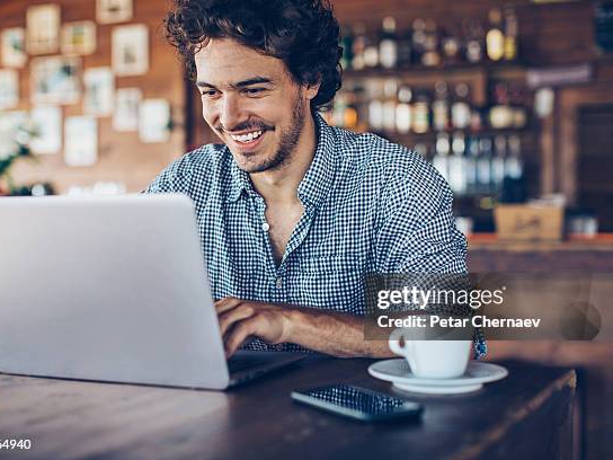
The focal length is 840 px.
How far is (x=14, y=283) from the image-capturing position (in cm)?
121

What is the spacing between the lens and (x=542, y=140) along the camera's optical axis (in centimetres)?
557

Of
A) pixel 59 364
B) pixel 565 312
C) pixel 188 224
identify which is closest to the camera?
pixel 188 224

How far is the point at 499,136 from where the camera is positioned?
546 centimetres

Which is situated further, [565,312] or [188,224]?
[565,312]

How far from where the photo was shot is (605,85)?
5448mm

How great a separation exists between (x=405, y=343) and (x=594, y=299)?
2444 mm

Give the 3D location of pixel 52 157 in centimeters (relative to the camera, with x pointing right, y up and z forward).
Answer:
(-214, 61, 704)

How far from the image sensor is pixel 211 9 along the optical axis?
5.94ft

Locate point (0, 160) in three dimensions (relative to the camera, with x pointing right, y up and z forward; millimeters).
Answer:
(-1566, 355, 4273)

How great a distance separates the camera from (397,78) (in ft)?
18.7

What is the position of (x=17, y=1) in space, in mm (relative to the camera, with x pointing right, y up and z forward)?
(-2457, 1939, 7096)

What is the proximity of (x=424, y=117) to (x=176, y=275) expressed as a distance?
4.63m

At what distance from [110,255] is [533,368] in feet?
2.21

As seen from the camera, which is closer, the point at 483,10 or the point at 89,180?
the point at 483,10

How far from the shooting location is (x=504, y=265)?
3.64 m

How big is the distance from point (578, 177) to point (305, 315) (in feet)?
14.8

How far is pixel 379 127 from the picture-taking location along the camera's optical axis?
18.7 feet

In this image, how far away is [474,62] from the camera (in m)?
5.37

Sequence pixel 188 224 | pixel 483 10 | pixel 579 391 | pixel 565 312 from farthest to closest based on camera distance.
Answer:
pixel 483 10
pixel 565 312
pixel 579 391
pixel 188 224

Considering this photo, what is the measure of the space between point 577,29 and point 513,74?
1.63 ft

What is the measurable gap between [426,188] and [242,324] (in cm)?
67

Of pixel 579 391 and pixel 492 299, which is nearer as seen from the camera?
pixel 579 391
